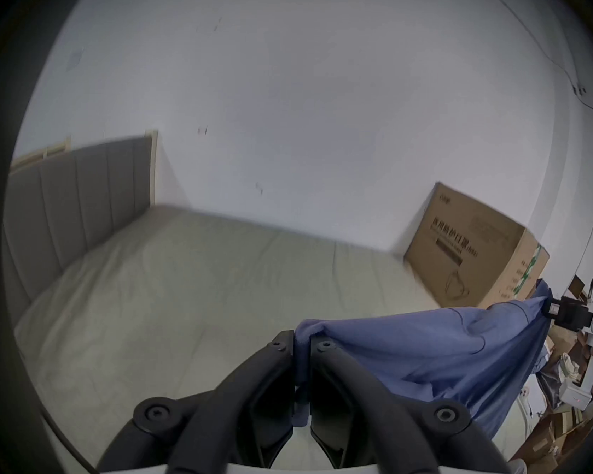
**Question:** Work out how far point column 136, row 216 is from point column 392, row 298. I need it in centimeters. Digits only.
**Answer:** 119.2

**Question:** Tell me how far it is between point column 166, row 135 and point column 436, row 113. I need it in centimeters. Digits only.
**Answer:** 139.5

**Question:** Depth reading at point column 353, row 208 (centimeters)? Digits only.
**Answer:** 100.4

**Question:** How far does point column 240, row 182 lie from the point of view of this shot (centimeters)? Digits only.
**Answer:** 93.2

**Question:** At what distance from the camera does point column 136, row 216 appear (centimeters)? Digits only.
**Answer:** 76.3

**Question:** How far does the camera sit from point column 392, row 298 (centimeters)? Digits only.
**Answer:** 69.7

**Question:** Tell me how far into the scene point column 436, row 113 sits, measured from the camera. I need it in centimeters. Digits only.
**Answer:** 75.6

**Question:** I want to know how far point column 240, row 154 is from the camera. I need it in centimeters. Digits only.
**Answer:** 87.1

